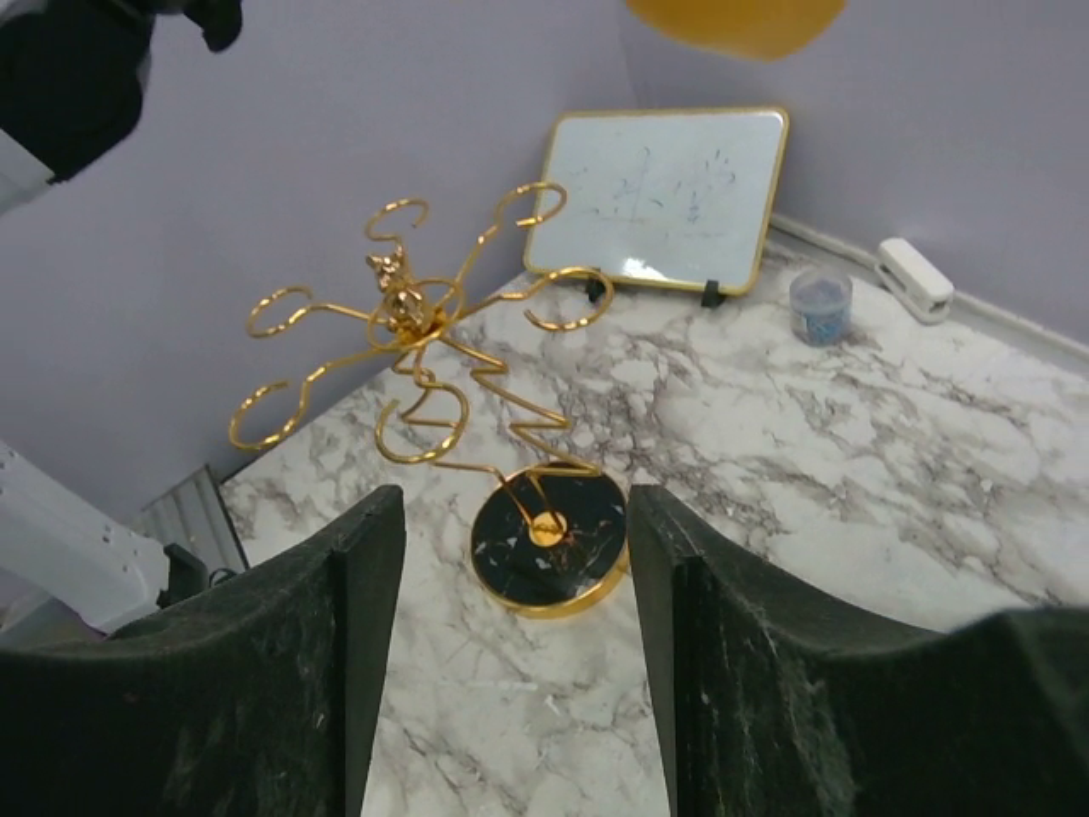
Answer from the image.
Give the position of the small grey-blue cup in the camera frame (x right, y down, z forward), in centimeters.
(26.8, -10.4, 65.4)
